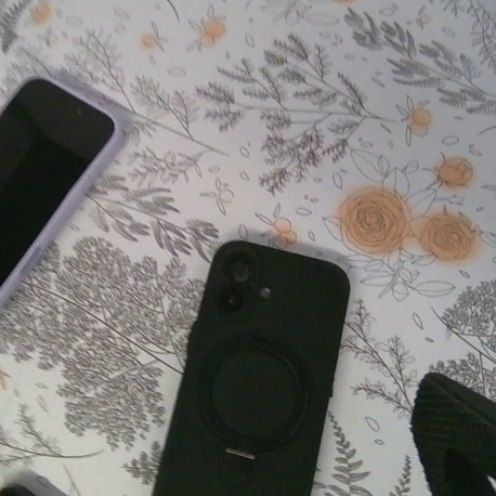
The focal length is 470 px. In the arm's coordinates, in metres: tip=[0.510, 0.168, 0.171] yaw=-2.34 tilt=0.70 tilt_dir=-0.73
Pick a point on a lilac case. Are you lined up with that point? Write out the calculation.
Lilac case: pixel (103, 159)
Where the gripper would land, going straight down: (204, 381)
Error right in the picture ≈ -0.057 m
Error up in the picture ≈ 0.124 m
Picture right, in the arm's axes = (cos(yaw), sin(yaw)) = (cos(-2.34), sin(-2.34)) = (-0.696, -0.718)
Picture up, in the arm's axes = (-sin(yaw), cos(yaw)) = (0.718, -0.696)
Move = error right * picture right + error up * picture up = -0.057 * (-0.696, -0.718) + 0.124 * (0.718, -0.696) = (0.129, -0.045) m
Target = tip + move = (0.510, 0.168) + (0.129, -0.045) = (0.639, 0.123) m
Length of the move = sqrt(0.129^2 + (-0.045)^2) = 0.137 m
Lined up (within 0.02 m)? 0.137 >= 0.02, so no
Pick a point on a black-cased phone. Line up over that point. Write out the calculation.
Black-cased phone: pixel (244, 439)
Where the gripper would land, going straight down: (204, 381)
Error right in the picture ≈ 0.020 m
Error up in the picture ≈ -0.028 m
Picture right, in the arm's axes = (cos(yaw), sin(yaw)) = (cos(-2.34), sin(-2.34)) = (-0.696, -0.718)
Picture up, in the arm's axes = (-sin(yaw), cos(yaw)) = (0.718, -0.696)
Move = error right * picture right + error up * picture up = 0.020 * (-0.696, -0.718) + (-0.028) * (0.718, -0.696) = (-0.034, 0.005) m
Target = tip + move = (0.510, 0.168) + (-0.034, 0.005) = (0.476, 0.173) m
Length of the move = sqrt((-0.034)^2 + 0.005^2) = 0.034 m
Already lined up (within 0.02 m)? 0.034 >= 0.02, so no
